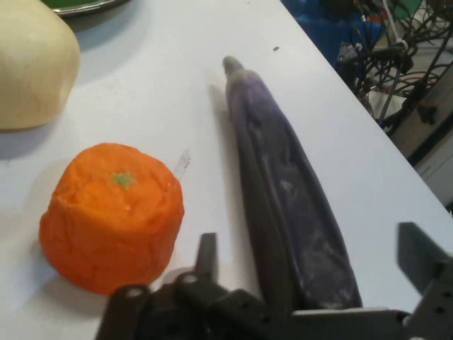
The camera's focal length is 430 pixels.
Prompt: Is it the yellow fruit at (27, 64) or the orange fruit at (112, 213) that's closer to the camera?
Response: The orange fruit, I think.

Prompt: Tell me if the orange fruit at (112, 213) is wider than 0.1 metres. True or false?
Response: false

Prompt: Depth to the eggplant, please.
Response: 0.245 metres from the camera.

